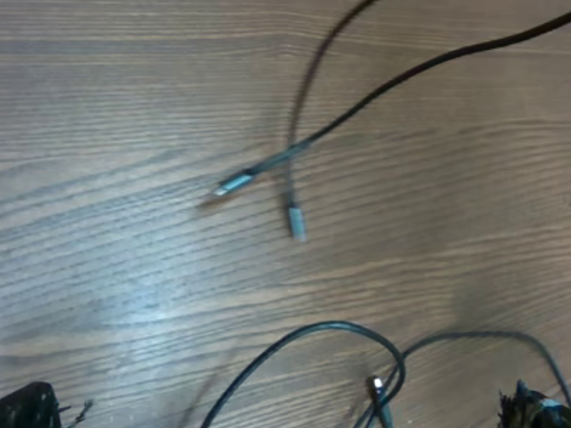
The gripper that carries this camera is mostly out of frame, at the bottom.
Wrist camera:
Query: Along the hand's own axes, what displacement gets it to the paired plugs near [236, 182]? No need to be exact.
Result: left 4 cm, then down 5 cm, then forward 29 cm
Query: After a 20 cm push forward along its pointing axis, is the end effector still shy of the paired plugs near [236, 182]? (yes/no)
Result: yes
